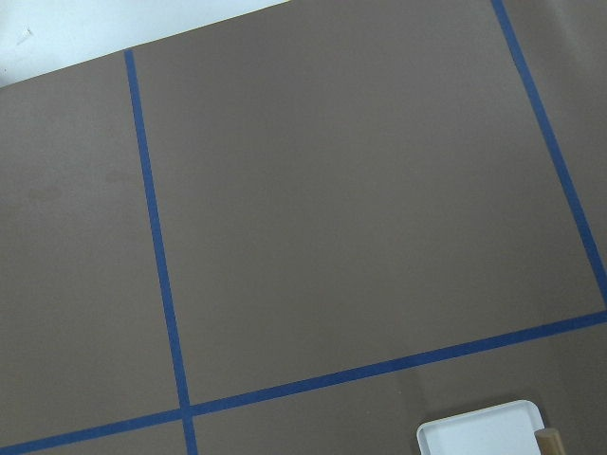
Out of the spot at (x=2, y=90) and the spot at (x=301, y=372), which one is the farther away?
the spot at (x=2, y=90)

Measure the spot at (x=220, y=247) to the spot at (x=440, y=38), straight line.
31.5cm

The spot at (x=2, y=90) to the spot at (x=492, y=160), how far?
55.5cm

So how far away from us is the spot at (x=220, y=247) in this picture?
44.5cm

